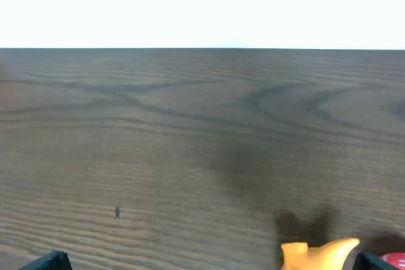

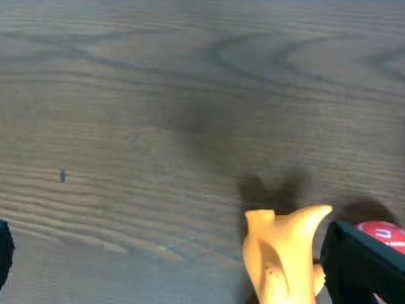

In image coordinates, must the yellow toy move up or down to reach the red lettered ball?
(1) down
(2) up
2
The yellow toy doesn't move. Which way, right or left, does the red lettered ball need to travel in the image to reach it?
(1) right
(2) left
2
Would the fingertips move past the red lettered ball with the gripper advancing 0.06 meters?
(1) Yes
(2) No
2
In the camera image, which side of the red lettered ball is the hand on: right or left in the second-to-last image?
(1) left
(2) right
1
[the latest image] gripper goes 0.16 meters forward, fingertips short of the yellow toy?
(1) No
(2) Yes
1
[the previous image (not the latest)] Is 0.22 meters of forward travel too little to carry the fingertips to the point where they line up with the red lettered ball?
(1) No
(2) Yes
1
